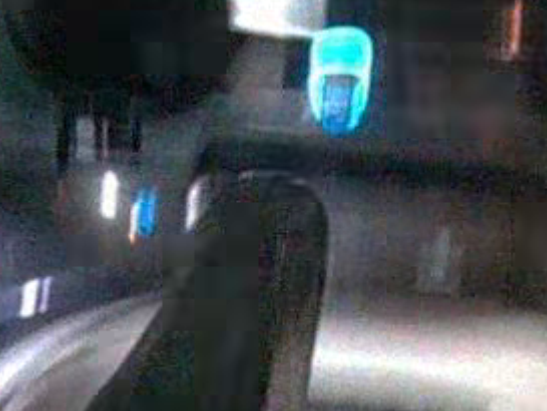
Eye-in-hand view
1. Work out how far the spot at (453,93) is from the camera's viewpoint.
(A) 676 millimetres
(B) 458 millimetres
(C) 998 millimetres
B
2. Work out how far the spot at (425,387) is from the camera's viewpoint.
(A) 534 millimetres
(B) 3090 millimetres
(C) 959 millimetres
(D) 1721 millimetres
A
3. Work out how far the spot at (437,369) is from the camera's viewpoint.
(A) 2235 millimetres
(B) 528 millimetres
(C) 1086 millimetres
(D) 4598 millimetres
B
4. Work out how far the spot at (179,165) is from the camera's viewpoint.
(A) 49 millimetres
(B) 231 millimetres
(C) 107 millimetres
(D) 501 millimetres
D
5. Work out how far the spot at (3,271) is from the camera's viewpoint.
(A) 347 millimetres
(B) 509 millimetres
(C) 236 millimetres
B
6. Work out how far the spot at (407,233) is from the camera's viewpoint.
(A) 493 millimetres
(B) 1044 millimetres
A
